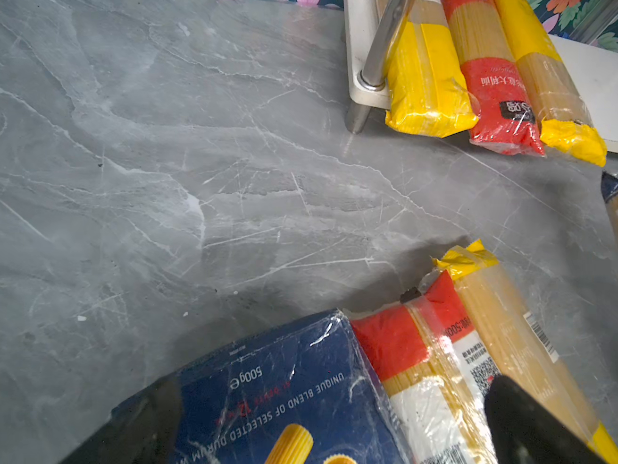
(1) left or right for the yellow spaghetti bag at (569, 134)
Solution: Right
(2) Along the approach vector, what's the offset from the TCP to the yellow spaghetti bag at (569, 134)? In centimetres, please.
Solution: 26.1 centimeters
